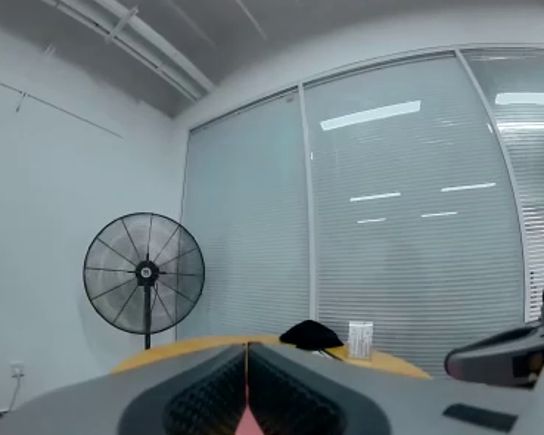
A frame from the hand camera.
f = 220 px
- the camera and pixel (252,239) more than 2 meters apart?
- no
- Find out if pixel (80,199) is farther than 0.81 meters from the camera
- yes
- Based on this photo, what's the distance between pixel (336,71) and pixel (207,170)?
- Straight line: 1.181 meters.
